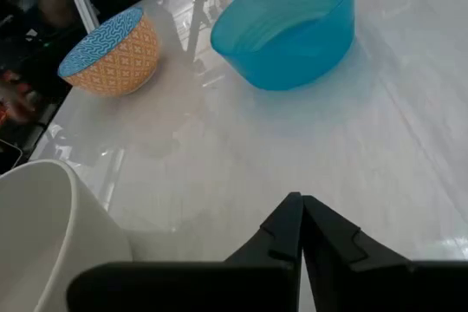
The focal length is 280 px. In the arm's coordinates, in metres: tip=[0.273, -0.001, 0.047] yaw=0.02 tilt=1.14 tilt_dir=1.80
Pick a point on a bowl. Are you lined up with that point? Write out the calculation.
Bowl: at (107, 66)
Going straight down, the gripper lands at: (330, 247)
Gap right in the image ≈ -0.193 m
Gap up in the image ≈ 0.203 m
Image right, in the arm's axes = (cos(yaw), sin(yaw)) = (cos(0.02), sin(0.02)) = (1.000, 0.020)
Image up, in the arm's axes = (-sin(yaw), cos(yaw)) = (-0.020, 1.000)
Move = gap right × image right + gap up × image up = -0.193 × (1.000, 0.020) + 0.203 × (-0.020, 1.000) = (-0.197, 0.199) m
Target = tip + move = (0.273, -0.001) + (-0.197, 0.199) = (0.076, 0.198) m
Distance to move = √((-0.197)² + 0.199²) = 0.280 m
Lined up (within 0.02 m)? 0.280 ≥ 0.02, so no
